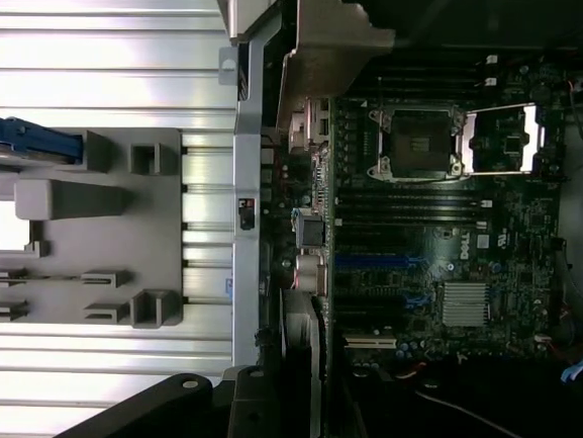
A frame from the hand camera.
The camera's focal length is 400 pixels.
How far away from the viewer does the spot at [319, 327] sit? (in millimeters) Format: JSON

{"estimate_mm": 130}

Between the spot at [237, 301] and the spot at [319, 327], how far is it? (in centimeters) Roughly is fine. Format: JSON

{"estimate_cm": 13}

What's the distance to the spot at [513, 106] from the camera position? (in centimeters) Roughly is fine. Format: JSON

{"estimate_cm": 36}

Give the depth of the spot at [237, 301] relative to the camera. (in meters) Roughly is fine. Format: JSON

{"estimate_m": 0.25}

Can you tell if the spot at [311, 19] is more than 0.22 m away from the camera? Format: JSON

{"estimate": false}

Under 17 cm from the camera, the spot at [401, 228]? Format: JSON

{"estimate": false}

